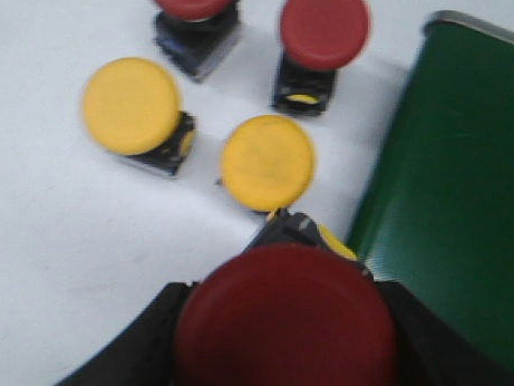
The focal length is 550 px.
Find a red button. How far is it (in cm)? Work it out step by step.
Pixel: (326, 13)
Edge pixels: (280, 25), (368, 25)
Size in pixels = 368 - 280 = 88 px
Actual size ≈ 3.6 cm
Depth = focal length * actual size / size in pixels = 550 * 3.6 / 88 = 22.5 cm
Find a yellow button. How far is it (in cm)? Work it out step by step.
Pixel: (129, 105)
Edge pixels: (131, 58), (131, 154)
Size in pixels = 154 - 58 = 96 px
Actual size ≈ 3.8 cm
Depth = focal length * actual size / size in pixels = 550 * 3.8 / 96 = 21.8 cm
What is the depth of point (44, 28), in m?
0.290
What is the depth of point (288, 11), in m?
0.222
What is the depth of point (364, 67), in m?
0.297
